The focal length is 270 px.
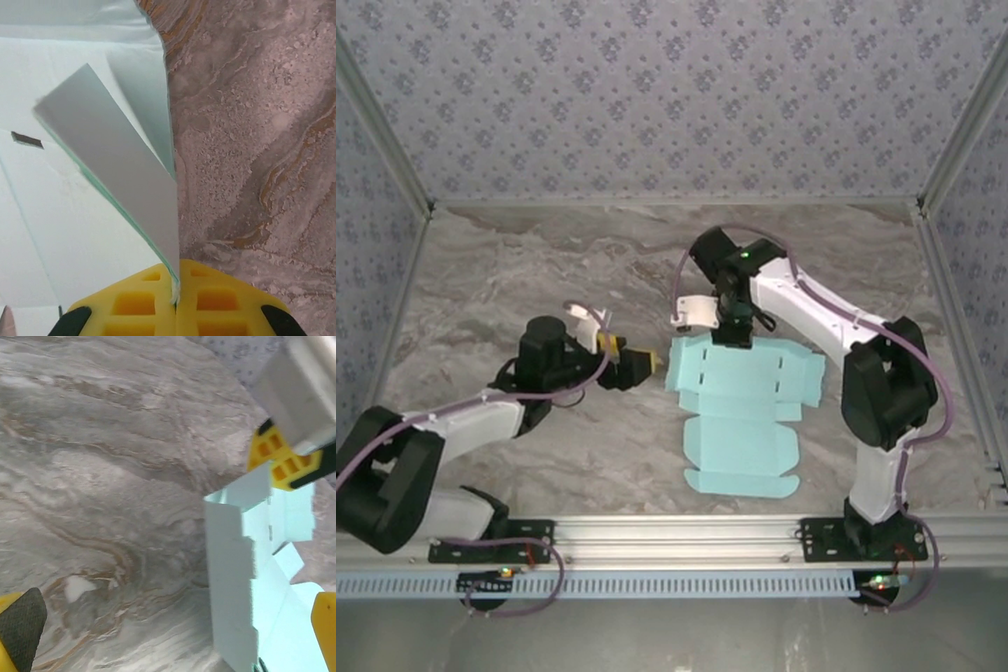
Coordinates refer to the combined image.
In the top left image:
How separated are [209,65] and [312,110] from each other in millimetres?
79

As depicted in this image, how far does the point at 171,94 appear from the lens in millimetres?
169

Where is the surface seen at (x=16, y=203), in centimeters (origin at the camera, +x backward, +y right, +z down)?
(-17.1, -9.5, 2.2)

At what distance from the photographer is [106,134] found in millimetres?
62

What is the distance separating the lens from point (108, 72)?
0.159 m

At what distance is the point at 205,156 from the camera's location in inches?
7.31

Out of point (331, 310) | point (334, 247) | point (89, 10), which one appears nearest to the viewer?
point (89, 10)

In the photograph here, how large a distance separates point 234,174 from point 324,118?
0.072 metres

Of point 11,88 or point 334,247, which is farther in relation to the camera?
point 334,247

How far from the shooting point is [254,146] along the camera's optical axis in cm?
18.8

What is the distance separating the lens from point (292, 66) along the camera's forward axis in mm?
172

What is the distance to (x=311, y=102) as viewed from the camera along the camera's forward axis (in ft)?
0.597

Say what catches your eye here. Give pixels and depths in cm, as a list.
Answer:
- sheet (35,231): 18.0 cm

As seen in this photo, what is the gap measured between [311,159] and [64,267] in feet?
0.633

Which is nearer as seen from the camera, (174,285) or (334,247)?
(174,285)

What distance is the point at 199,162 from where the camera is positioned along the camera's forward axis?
0.187 m

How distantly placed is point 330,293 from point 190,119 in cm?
21.1

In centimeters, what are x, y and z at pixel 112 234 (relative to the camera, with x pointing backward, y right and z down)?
(-18.5, -3.8, 4.5)
